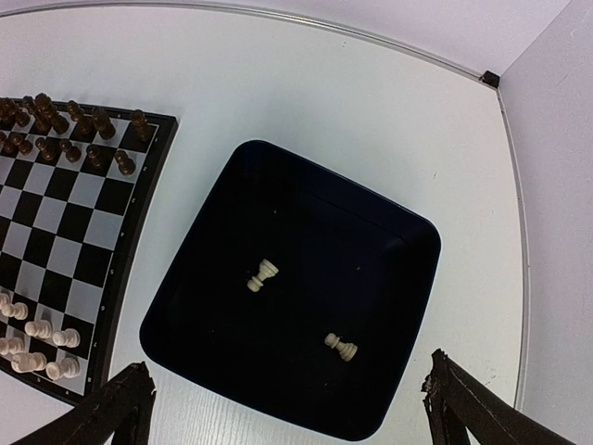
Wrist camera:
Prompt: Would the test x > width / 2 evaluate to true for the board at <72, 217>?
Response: No.

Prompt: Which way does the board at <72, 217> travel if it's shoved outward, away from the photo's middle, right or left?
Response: Left.

